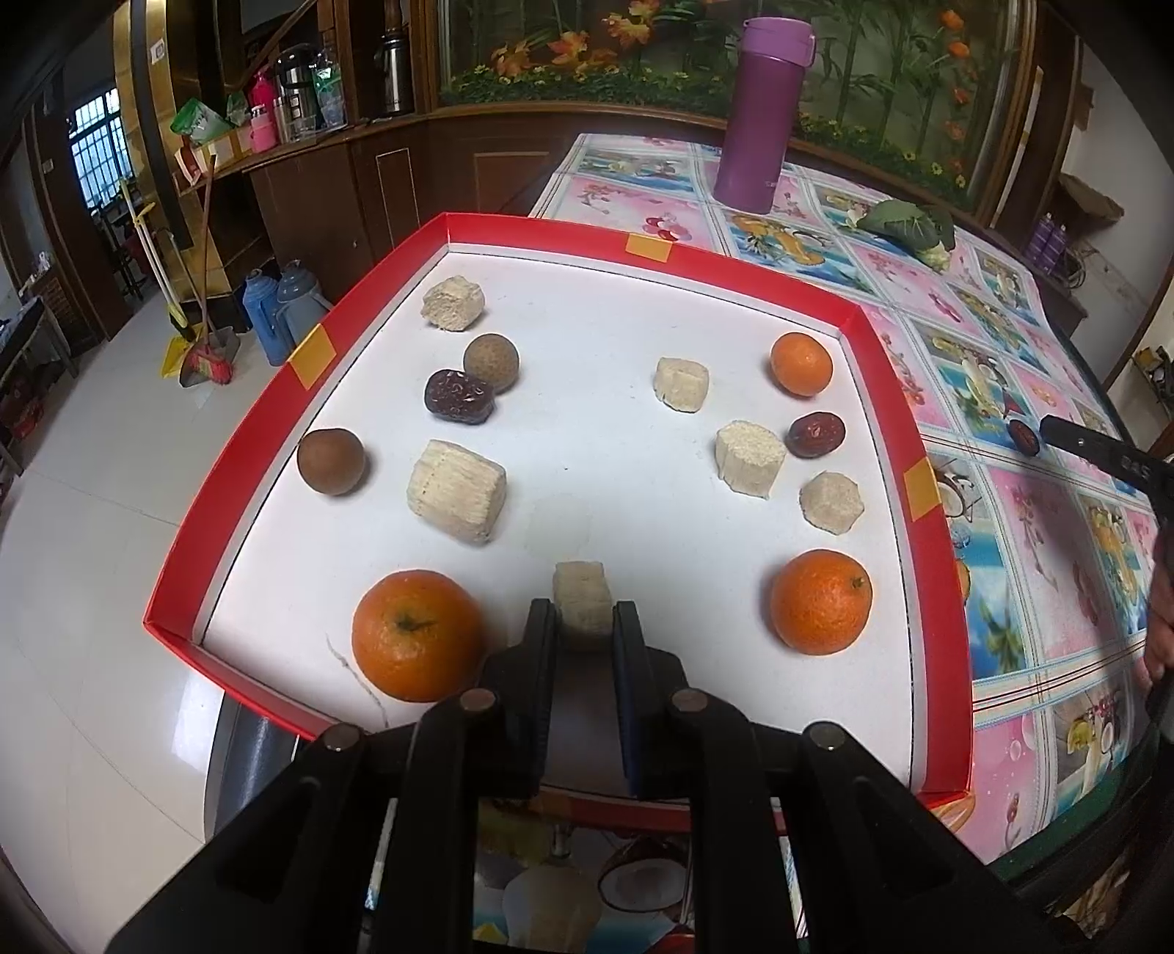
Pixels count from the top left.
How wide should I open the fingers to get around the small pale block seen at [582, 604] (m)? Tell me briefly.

Approximately 0.015 meters.

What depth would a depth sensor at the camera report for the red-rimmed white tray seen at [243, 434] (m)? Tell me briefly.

Looks like 0.126 meters.

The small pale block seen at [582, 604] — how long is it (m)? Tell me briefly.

About 0.024 meters.

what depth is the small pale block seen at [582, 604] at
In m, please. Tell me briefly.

About 0.115 meters.

